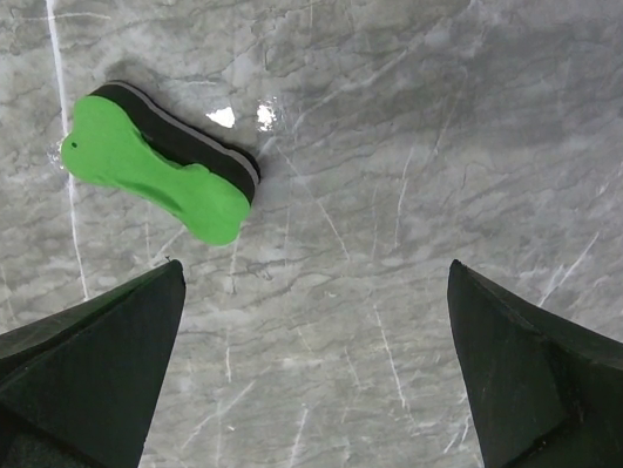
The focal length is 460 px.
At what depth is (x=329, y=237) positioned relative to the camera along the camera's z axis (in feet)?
0.697

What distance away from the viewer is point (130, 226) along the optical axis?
21.5 cm

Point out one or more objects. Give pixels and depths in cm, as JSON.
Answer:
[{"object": "eraser", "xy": [157, 168], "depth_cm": 17.4}]

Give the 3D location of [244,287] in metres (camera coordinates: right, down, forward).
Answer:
(-0.033, 0.027, 0.234)

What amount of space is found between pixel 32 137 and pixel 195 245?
0.081m

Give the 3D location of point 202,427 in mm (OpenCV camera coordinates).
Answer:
(-71, 126, 306)

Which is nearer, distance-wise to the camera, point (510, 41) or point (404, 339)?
point (510, 41)

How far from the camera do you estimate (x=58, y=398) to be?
0.085 metres

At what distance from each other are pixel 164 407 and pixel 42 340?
23.2cm

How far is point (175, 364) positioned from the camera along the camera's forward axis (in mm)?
270

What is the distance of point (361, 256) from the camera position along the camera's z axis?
0.715ft

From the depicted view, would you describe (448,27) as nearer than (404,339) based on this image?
Yes

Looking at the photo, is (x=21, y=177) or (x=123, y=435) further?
(x=21, y=177)

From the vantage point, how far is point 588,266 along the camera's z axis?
214 millimetres

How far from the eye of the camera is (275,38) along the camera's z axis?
0.163 m

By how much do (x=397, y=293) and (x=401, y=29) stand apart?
0.125 metres

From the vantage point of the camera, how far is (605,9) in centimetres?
15.1

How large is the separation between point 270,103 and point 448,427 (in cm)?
23.3
